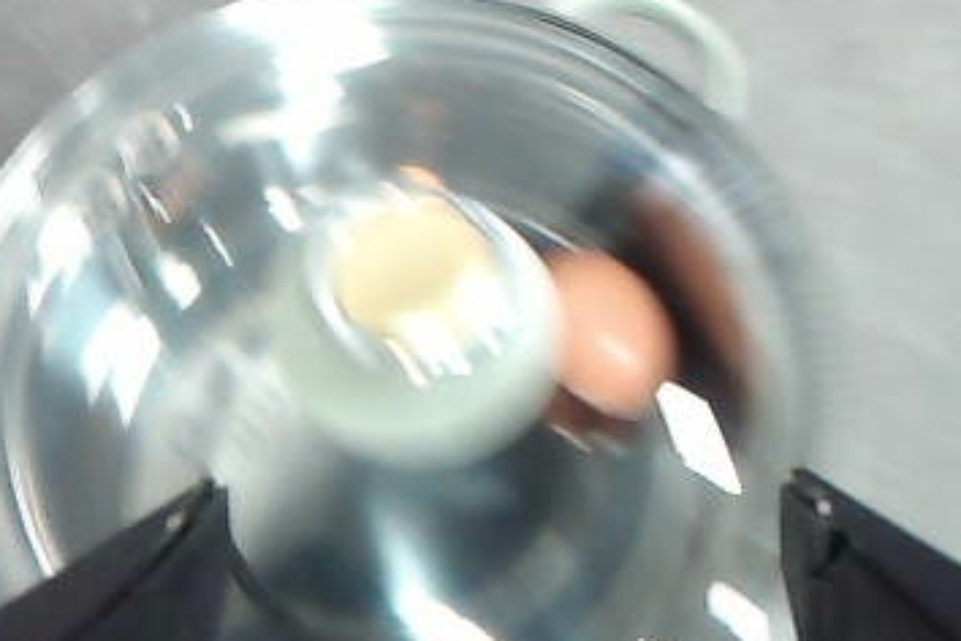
### Someone told to hand over the right one of the egg at [614, 332] and the lid, as seen in this photo, gives the egg at [614, 332]. Was that wrong?
no

### In a horizontally flipped copy of this photo, which side of the egg at [614, 332] would the lid be on: left or right?
right

